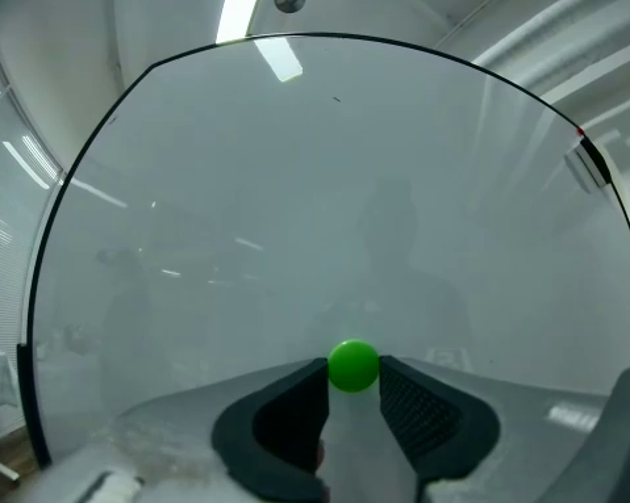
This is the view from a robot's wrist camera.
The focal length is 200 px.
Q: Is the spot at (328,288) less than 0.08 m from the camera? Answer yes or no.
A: No
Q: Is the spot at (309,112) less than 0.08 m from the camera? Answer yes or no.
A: No
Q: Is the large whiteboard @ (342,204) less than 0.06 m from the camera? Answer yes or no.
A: No
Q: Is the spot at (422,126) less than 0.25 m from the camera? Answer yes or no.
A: Yes
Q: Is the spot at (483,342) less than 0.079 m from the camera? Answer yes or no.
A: No
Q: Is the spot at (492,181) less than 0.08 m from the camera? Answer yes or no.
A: No
